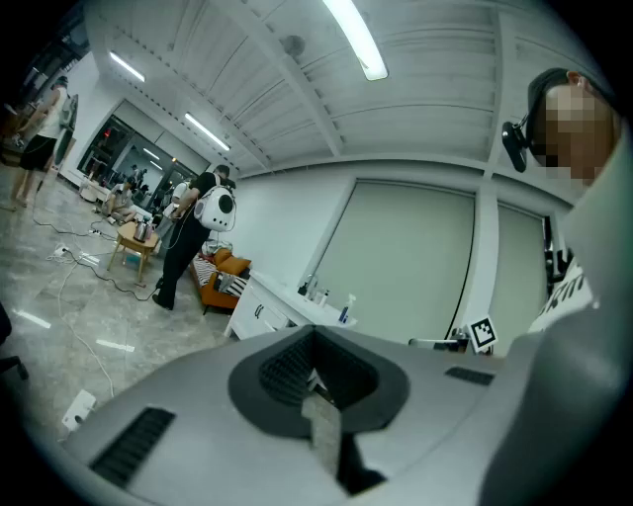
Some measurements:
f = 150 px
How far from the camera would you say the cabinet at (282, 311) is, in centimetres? About 110.4 centimetres
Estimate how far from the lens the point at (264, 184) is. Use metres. About 3.201 metres
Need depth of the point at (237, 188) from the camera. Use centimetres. About 409.3 centimetres
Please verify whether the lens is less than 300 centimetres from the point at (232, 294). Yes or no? Yes
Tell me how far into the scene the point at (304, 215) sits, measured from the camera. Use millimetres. About 2104 millimetres
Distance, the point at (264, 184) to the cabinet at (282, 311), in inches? About 121.5 inches
